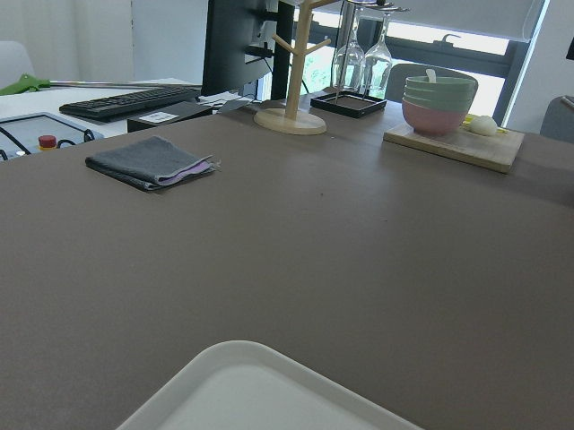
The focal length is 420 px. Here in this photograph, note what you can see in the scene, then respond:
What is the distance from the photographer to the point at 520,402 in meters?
0.283

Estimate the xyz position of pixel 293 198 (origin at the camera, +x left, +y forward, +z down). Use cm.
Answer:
(-0.8, 53.4, -2.4)

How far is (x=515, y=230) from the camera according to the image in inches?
20.90

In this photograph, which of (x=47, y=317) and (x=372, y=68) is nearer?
(x=47, y=317)

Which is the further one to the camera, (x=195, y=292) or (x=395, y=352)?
(x=195, y=292)

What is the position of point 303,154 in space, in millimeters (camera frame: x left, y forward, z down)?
(-27, 695, -105)

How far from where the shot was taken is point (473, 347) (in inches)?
12.86

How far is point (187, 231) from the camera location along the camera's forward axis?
0.428 metres

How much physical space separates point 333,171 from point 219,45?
1.250ft

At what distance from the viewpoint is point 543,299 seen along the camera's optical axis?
1.307 feet

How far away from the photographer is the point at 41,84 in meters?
1.254

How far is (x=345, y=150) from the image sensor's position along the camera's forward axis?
0.745m

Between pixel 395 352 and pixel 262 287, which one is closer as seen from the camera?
pixel 395 352

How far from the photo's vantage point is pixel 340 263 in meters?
0.410

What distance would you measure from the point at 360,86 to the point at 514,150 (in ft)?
1.519

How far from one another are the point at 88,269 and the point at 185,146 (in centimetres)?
34.2

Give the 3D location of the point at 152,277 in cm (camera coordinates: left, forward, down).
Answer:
(11.5, 35.3, 5.1)

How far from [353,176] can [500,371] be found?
1.220ft

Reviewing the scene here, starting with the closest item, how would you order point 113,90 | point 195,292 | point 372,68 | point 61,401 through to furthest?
point 61,401
point 195,292
point 372,68
point 113,90

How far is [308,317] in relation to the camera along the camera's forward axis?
0.334 m

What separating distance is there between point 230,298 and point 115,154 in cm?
31.7

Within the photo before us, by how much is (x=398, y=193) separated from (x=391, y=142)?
26.6 cm

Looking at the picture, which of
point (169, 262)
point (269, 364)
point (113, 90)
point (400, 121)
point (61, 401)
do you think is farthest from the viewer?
point (113, 90)
